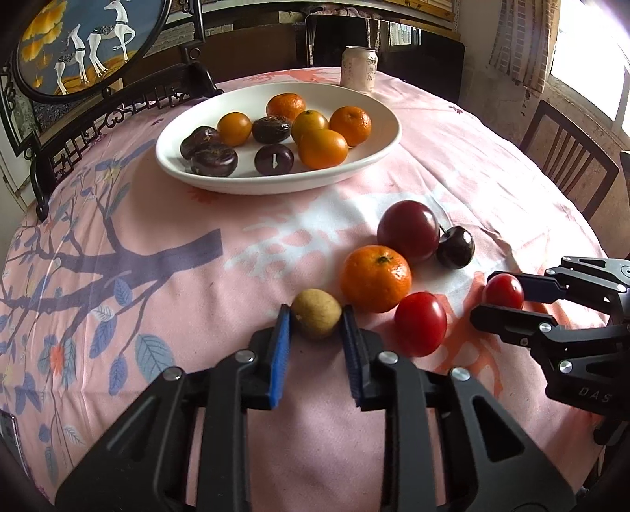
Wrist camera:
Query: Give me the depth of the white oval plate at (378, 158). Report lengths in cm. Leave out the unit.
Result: 16.7
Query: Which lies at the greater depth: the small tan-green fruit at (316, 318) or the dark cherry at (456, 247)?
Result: dark cherry
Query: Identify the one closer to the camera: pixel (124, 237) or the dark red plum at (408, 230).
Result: dark red plum at (408, 230)
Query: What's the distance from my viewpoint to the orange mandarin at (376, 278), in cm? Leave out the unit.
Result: 11.3
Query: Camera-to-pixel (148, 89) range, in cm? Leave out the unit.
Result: 27.9
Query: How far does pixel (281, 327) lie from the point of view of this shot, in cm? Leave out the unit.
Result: 9.9
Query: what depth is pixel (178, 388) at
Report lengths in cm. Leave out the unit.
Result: 5.9
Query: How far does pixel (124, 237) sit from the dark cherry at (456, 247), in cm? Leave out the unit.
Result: 25.2
